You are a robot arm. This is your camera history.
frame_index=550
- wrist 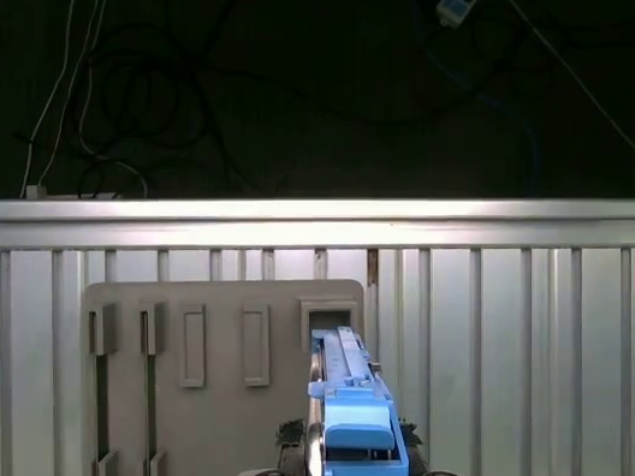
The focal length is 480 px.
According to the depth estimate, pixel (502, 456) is 36.2cm from the camera.
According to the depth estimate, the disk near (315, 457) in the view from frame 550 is 12.6cm from the camera.
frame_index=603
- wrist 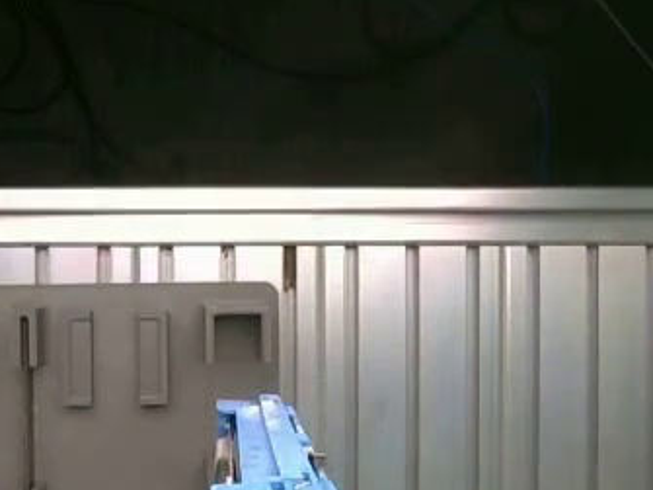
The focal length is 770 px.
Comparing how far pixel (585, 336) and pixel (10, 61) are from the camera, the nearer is pixel (585, 336).
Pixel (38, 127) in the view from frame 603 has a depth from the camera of 128.3cm.
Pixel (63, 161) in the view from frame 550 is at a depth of 118.5cm.
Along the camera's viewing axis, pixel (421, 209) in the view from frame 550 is 36.7cm out.
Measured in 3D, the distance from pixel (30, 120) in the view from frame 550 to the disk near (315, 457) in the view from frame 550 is 133.6cm.
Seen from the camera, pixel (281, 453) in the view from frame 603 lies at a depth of 16.3cm.
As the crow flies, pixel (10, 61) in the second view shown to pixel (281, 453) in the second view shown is 128.8cm.
